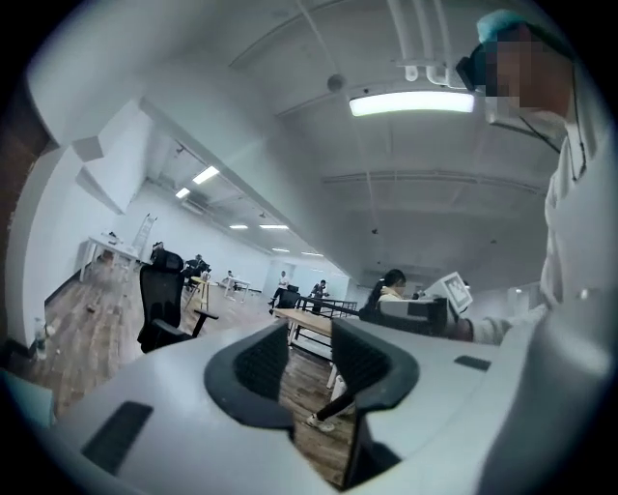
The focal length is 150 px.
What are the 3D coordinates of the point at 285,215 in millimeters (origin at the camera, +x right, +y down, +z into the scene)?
(-361, -499, 2208)

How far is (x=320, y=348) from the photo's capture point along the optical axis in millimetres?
2518

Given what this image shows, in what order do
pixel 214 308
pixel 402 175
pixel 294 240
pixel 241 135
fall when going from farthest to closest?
pixel 294 240 > pixel 214 308 > pixel 402 175 > pixel 241 135

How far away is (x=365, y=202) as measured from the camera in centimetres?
330.7

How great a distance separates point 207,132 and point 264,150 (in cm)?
76.2

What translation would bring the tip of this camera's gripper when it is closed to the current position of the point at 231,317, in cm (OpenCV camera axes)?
(-187.6, 164.9, 296.5)

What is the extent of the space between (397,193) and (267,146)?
2645mm

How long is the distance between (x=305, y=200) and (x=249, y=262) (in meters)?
4.579

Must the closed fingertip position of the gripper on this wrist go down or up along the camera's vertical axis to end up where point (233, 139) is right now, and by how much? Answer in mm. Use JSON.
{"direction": "up", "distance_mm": 1233}

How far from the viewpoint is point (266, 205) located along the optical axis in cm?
199.2

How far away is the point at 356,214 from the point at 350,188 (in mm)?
1051

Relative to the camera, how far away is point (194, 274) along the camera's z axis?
3.743 m

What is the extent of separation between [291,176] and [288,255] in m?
4.229

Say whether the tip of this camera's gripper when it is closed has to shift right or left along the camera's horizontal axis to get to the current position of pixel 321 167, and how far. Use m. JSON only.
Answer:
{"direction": "right", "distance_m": 0.236}

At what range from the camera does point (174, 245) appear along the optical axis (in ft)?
14.344

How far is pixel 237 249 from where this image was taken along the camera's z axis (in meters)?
5.993

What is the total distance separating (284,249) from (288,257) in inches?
14.48

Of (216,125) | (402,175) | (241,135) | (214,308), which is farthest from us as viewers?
(214,308)

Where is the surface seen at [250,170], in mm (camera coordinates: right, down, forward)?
(-698, -923, 1565)

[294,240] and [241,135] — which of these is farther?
[294,240]

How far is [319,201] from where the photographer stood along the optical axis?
293.8 cm

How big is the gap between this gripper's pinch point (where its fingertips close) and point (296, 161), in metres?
2.554

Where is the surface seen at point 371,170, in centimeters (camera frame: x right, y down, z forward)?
(113.0, -138.5, 233.2)

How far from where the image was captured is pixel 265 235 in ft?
19.265

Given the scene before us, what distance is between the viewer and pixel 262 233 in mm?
5851

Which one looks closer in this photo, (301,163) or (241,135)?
(241,135)

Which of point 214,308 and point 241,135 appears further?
point 214,308
